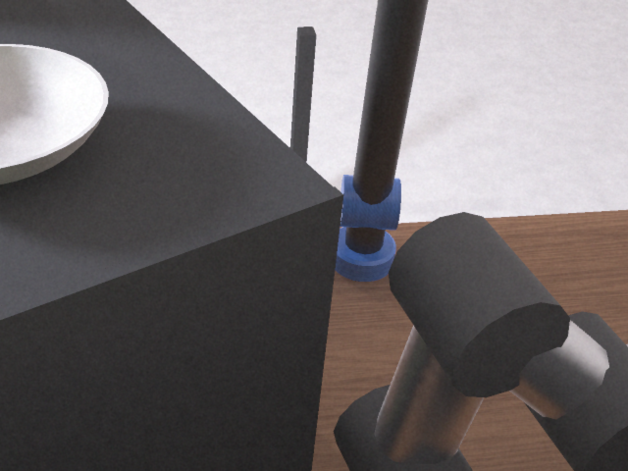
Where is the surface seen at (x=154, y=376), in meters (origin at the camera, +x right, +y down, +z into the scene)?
(-0.092, 0.082, 0.462)

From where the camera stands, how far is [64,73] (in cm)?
50.5

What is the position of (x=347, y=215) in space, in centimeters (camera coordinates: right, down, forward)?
(4.1, -2.4, 96.7)

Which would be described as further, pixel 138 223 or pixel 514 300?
pixel 514 300

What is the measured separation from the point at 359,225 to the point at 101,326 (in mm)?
593

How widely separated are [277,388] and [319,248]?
11.8 centimetres

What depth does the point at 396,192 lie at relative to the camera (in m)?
0.96

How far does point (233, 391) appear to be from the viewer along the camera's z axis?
51.6cm

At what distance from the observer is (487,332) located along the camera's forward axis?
514 mm

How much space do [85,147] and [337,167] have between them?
2.40m

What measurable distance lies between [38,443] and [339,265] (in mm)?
619

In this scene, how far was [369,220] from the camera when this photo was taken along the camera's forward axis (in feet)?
3.19

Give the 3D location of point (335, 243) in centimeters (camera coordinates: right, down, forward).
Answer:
(1.3, 0.5, 48.9)

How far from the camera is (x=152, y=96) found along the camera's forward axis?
1.763ft

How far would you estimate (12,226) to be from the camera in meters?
0.42

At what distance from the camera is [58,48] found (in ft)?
1.90

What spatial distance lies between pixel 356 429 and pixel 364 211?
35.0 cm

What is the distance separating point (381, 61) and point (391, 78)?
0.072 ft

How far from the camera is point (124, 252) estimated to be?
41.5 centimetres
